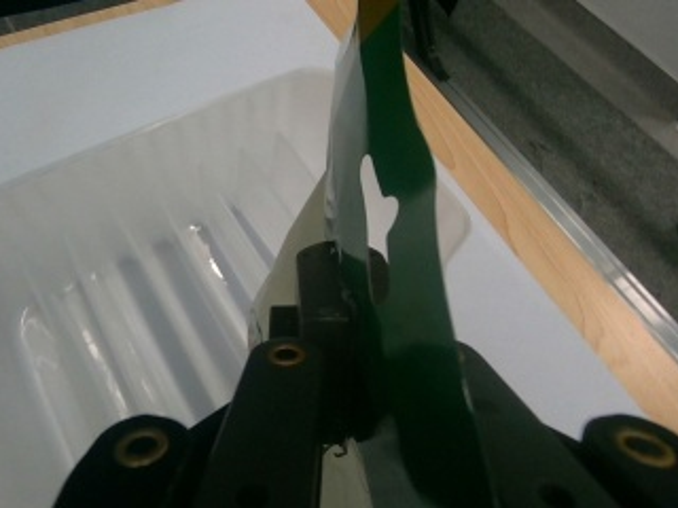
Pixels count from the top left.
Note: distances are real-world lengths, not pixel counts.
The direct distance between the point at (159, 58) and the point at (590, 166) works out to 45.7 in.
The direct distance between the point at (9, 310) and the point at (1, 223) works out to 2.7 in.
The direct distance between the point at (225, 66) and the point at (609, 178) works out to 44.8 in.
